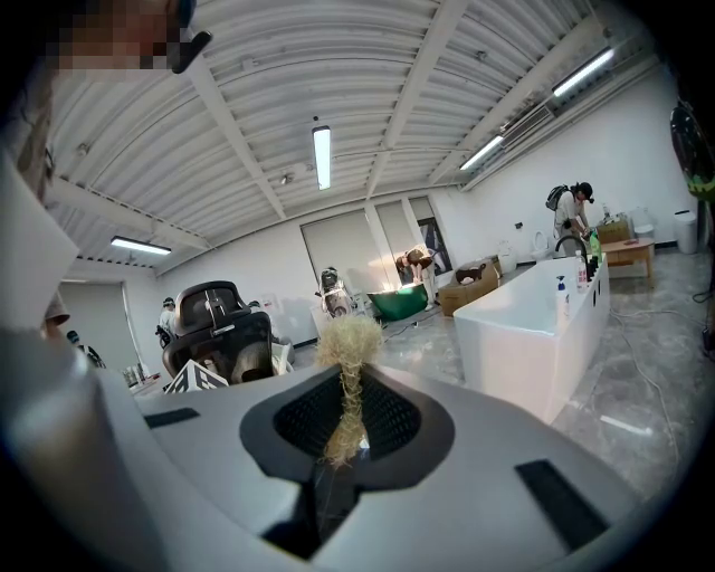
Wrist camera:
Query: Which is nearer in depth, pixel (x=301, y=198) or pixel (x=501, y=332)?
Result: pixel (x=501, y=332)
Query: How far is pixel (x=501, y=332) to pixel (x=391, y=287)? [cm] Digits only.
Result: 315
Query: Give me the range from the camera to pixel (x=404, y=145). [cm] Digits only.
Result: 238
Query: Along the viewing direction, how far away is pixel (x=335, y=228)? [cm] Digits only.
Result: 372
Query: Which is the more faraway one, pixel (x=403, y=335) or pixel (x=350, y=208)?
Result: pixel (x=350, y=208)
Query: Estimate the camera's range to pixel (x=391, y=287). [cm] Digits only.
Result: 383
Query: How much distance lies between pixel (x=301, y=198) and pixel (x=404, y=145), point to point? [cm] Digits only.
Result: 219
